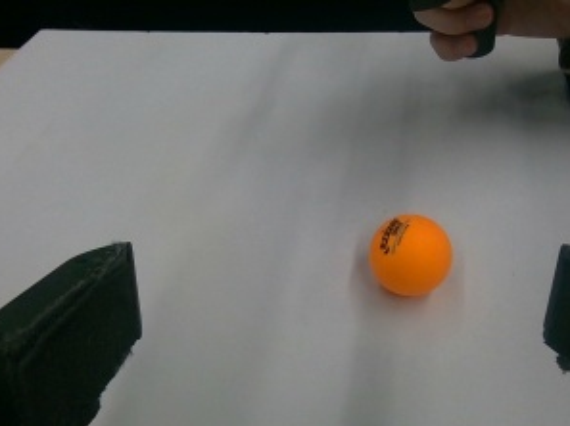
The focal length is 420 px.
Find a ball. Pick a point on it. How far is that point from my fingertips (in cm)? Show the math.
Where the fingertips would meet: pixel (340, 258), depth: about 11.4 cm
Ball: pixel (409, 254), depth: about 19.2 cm
Ahead = object depth - fingertip depth = 19.2 - 11.4 = 7.8 cm
Right of the fingertips: about 3.8 cm
Down from the fingertips: about 0.3 cm
Distance = sqrt(ahead^2 + right^2 + down^2) = sqrt(7.8^2 + 3.8^2 + 0.3^2) = 8.7 cm
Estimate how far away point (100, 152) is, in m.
0.310
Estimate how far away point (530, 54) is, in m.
0.332
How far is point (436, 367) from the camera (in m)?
0.195
